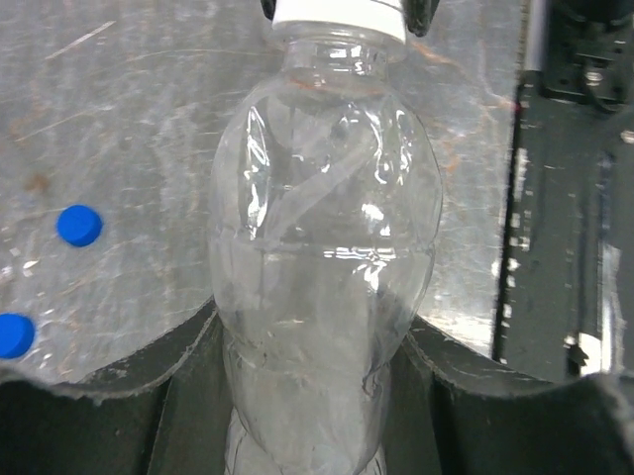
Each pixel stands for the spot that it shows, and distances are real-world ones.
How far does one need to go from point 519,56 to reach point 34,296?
0.42 metres

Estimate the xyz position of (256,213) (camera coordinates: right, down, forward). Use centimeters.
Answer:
(-1.2, -0.5, 8.4)

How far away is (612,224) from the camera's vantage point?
298mm

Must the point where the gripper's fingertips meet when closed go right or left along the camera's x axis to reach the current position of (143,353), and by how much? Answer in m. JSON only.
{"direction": "left", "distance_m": 0.032}

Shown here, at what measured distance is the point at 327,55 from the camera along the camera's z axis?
0.290 ft

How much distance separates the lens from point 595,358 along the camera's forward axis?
26.7cm

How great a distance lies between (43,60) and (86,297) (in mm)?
238

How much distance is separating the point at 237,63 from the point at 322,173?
12.94 inches

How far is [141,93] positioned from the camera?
366 mm

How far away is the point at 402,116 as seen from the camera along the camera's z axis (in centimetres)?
9.1

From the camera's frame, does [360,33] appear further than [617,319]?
No

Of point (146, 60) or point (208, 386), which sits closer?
point (208, 386)

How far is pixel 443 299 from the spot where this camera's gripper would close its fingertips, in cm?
16.5

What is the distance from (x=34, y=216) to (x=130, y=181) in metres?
0.08

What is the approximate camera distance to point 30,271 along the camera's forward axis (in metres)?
0.31

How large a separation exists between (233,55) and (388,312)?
349mm

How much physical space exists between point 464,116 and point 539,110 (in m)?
0.06

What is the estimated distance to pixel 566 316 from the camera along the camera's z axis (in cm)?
27.9

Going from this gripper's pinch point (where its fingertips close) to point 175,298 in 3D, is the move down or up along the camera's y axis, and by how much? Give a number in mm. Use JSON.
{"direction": "down", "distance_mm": 23}

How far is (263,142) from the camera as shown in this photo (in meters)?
0.09

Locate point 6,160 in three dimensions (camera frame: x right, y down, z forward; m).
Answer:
(-0.256, -0.063, 0.347)

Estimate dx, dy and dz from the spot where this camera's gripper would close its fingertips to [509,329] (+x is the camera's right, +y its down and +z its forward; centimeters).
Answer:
(12.8, 4.0, 12.9)

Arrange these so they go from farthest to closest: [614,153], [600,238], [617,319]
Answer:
[614,153]
[600,238]
[617,319]

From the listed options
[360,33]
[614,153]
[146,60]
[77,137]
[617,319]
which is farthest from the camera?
[146,60]

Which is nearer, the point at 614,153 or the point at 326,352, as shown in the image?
the point at 326,352

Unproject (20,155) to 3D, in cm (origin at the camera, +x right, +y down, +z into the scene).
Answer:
(-24.5, -6.7, 34.8)

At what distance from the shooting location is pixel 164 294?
0.978ft
